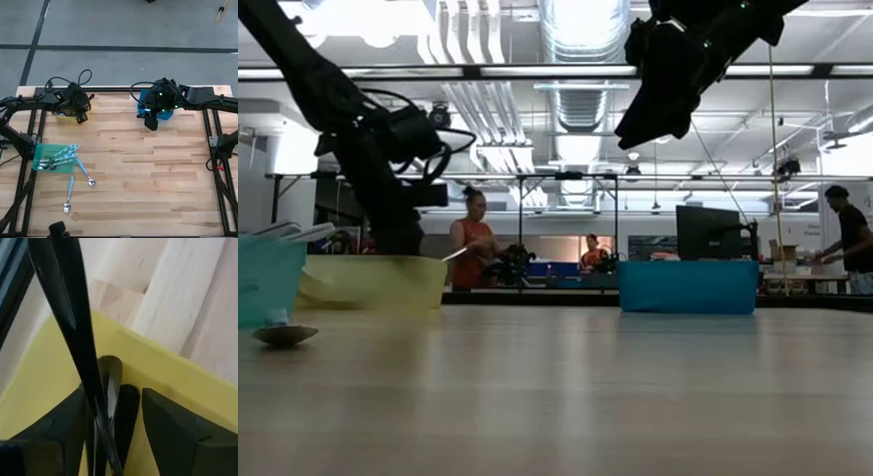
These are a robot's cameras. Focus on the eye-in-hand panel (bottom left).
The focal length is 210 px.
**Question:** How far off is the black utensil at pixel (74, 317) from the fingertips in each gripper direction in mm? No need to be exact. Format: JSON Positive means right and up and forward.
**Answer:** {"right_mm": -16, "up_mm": 46, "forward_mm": -36}

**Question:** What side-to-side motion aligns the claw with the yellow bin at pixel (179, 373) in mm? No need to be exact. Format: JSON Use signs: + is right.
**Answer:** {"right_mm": 44}

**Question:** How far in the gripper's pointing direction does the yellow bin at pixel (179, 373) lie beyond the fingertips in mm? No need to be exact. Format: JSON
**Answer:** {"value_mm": 31}

